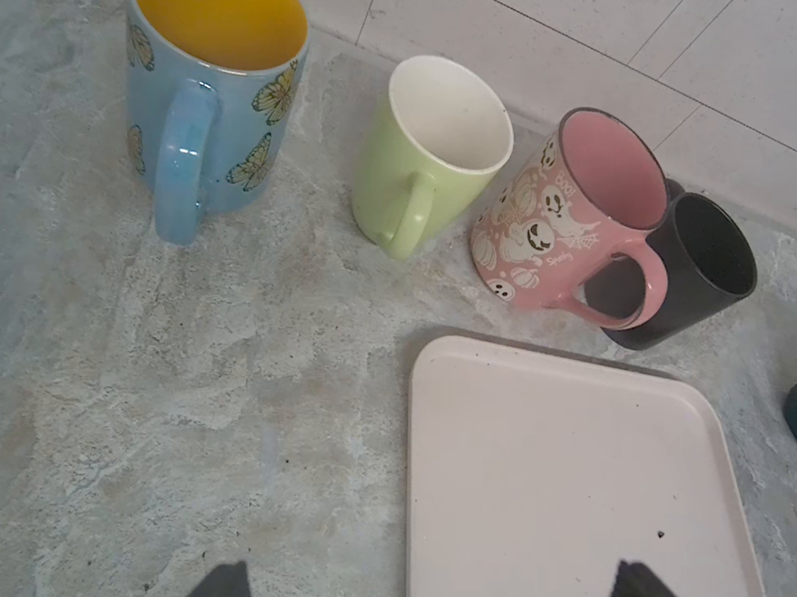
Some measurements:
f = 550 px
Putting the blue butterfly mug at <219, 24> and the black mug at <694, 218> in a lunchbox without changing their sideways order in the image, on which side does the blue butterfly mug at <219, 24> end up: right or left?
Options: left | right
left
After turning this image 90 degrees to the left, is the pink mug at <579, 208> in the top or bottom half?
Options: top | bottom
top
If you had to point to where the black mug at <694, 218> is, would you point right or left of centre?
Options: left | right
right
Is the blue butterfly mug at <219, 24>'s pixel column index in the image higher than the light green mug at <448, 140>'s?
Options: yes | no
no
Relative to the pink mug at <579, 208>, is a leftward gripper move in the camera view a move away from or toward it?
Options: toward | away from
away from
